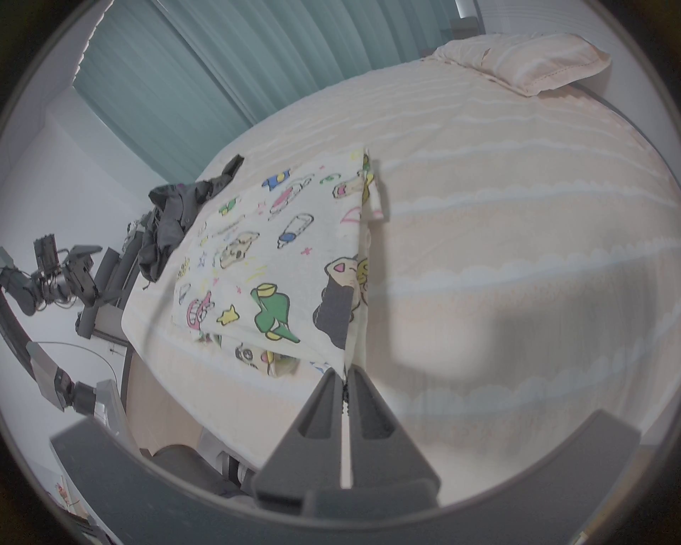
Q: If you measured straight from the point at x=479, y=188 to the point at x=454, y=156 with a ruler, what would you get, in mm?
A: The straight-line distance between the point at x=479, y=188 and the point at x=454, y=156 is 57mm.
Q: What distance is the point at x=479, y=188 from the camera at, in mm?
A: The scene depth at the point at x=479, y=188 is 130mm.
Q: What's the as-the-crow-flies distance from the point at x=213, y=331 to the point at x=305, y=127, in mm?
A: As the crow flies, the point at x=213, y=331 to the point at x=305, y=127 is 506mm.
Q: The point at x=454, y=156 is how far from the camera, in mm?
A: The z-distance from the camera to the point at x=454, y=156 is 157mm.
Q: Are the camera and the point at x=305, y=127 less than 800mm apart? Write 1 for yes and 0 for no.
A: 1
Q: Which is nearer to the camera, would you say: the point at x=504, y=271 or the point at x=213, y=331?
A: Between the point at x=213, y=331 and the point at x=504, y=271, the nearer to the camera turns out to be the point at x=504, y=271.
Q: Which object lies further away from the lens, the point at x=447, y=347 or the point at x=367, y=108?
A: Between the point at x=447, y=347 and the point at x=367, y=108, the one lying at greater depth is the point at x=367, y=108.
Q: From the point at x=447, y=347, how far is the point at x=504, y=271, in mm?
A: From the point at x=447, y=347 to the point at x=504, y=271 it is 64mm.
